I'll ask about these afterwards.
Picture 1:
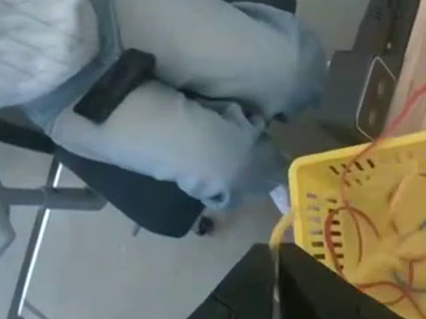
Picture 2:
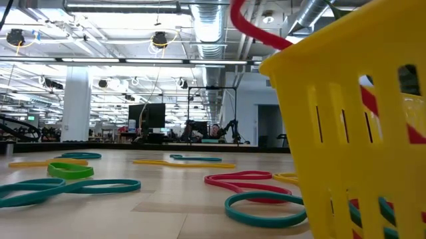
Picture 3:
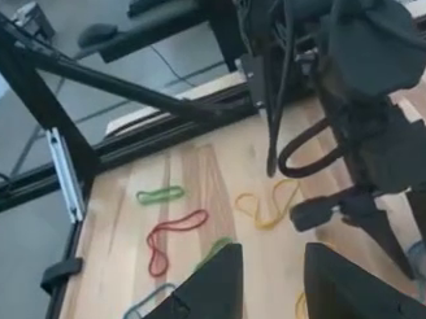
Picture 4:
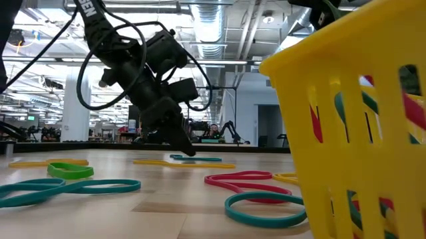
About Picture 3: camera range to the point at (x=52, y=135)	67 cm
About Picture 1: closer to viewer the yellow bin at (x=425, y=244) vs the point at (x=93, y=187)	the yellow bin at (x=425, y=244)
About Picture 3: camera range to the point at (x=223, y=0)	104 cm
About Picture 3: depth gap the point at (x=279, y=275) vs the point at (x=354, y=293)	35 cm
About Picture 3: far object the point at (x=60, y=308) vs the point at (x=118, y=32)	the point at (x=118, y=32)
